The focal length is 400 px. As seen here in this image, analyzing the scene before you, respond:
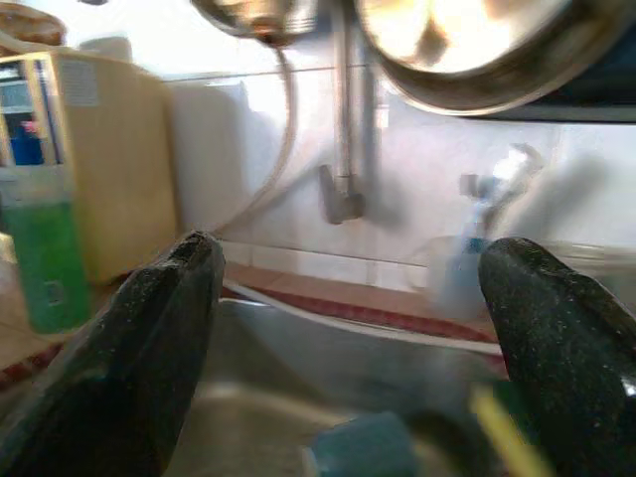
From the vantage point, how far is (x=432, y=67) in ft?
1.25

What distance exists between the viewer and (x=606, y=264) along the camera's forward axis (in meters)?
0.35

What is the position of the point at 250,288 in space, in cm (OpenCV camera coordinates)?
(-9.4, 7.1, 54.1)

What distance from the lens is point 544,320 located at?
0.242 ft

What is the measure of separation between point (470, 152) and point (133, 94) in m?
0.43

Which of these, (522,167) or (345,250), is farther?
(345,250)

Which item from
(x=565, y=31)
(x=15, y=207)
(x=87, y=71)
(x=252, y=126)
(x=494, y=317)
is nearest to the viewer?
(x=494, y=317)

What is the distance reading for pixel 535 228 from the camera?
0.44 metres

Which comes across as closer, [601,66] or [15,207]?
[601,66]

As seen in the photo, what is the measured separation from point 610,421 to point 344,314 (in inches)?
16.37

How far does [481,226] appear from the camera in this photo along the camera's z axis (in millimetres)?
395

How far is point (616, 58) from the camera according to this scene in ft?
1.10

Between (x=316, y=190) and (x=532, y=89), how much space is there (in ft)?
0.91

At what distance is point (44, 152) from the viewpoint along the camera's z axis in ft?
1.32

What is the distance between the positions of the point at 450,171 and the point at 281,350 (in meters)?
0.30

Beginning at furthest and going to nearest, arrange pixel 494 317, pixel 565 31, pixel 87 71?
pixel 87 71, pixel 565 31, pixel 494 317

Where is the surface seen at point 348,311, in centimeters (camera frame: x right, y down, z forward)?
(3.3, 9.0, 47.5)

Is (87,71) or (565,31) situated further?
(87,71)

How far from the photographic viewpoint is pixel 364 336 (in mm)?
452

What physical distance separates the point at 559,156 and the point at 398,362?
0.913 feet

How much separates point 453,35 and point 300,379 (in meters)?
0.42

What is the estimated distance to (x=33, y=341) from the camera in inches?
16.21

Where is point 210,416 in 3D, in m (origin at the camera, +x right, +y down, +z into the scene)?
(-0.144, 0.236, 0.520)
